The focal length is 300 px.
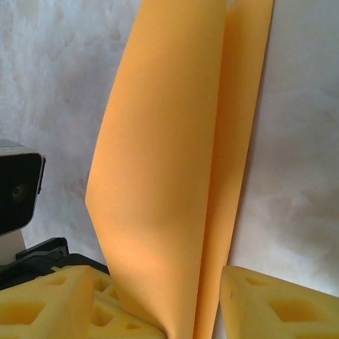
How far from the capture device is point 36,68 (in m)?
0.300

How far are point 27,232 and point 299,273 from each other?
376 mm

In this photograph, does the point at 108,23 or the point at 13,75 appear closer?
the point at 108,23

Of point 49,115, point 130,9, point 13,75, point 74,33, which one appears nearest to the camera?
point 130,9

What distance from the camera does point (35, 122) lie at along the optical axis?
31.7 cm

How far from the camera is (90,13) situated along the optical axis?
0.655 feet

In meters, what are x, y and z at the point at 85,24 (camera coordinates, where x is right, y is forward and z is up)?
(-0.060, 0.207, 0.102)

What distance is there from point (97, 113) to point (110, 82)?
0.091ft

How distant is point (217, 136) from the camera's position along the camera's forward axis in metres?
0.119

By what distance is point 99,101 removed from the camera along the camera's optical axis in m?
0.201

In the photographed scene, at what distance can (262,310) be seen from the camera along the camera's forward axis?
0.215 feet

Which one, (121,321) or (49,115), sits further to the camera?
(49,115)

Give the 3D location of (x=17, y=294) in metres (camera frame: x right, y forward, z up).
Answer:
(-0.037, 0.070, -0.030)

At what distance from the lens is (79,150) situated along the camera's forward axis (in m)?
0.236

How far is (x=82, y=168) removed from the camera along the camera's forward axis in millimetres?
234

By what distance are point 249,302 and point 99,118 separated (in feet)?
0.539

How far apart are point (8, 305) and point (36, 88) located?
0.284 m

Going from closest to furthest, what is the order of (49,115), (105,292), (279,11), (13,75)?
(279,11) → (105,292) → (49,115) → (13,75)

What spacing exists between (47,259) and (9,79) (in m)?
0.327

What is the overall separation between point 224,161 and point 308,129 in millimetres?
32

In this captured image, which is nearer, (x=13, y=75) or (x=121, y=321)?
(x=121, y=321)

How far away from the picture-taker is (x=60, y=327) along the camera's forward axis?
64mm

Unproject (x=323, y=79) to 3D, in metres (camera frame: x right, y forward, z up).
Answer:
(0.047, 0.092, 0.027)
